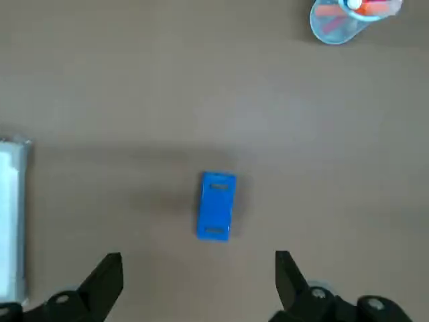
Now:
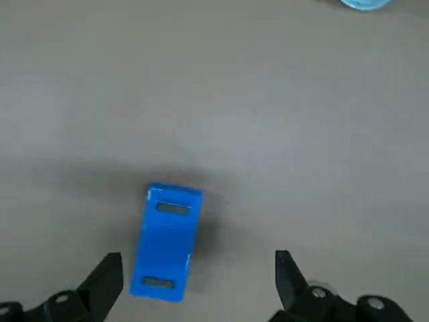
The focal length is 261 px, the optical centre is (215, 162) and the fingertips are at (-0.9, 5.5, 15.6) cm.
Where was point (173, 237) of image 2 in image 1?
[221, 204]
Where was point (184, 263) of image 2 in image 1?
[228, 220]
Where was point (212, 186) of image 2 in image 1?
[242, 168]
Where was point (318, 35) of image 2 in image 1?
[304, 65]
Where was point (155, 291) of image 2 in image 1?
[212, 235]
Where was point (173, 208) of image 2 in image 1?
[219, 186]
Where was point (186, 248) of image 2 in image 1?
[228, 211]
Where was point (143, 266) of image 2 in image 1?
[203, 220]
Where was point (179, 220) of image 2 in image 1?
[223, 194]
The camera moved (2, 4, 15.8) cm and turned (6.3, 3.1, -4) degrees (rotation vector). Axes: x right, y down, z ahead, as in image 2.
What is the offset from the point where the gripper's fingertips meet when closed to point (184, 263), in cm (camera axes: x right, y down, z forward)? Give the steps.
Match in image 1: (228, 220)
Lens distortion: small
Without the rotation = (228, 220) rotated by (-6.3, -3.1, 4) degrees = (209, 251)
Shift in x = 209 - 184 = 25 px
Pixels from centre = 209 - 215 = -6 px
Depth = (focal length × move right - pixels from centre × move ahead) / shift = (261 × 2 - (-6) × 15.8) / 25 = (522 - (-94.8)) / 25 = 616.8 / 25 = 24.7 cm
Right of the camera = (x - centre x) × depth / focal length = (184 - 215) × 24.7 / 261 = -2.9 cm
Down from the camera = (y - centre y) × depth / focal length = (263 - 162) × 24.7 / 261 = 9.6 cm
Offset = (right, down, depth) - fingertips = (-2.9, 9.6, 24.7) - (-0.9, 5.5, 15.6) = (-2.0, 4.1, 9.1) cm
Would the fingertips close on that exact spot? no
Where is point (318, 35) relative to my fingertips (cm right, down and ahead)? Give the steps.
Match in image 1: (304, 65)
Lens distortion: small
Without the rotation = (304, 65) rotated by (-6.3, -3.1, 4) degrees = (291, 103)
Shift in y = 103 - 35 = 68 px
Pixels from centre = 103 - 162 = -59 px
Depth = (focal length × move down - pixels from centre × move ahead) / shift = (261 × 4 - (-59) × 15.8) / 68 = (1044 - (-932.2)) / 68 = 1976.2 / 68 = 29.1 cm
Right of the camera ≈ 11.6 cm
Down from the camera ≈ -14.3 cm
Offset = (right, down, depth) - fingertips = (11.6, -14.3, 29.1) - (-0.9, 5.5, 15.6) = (12.5, -19.8, 13.5) cm
Would the fingertips close on that exact spot? no
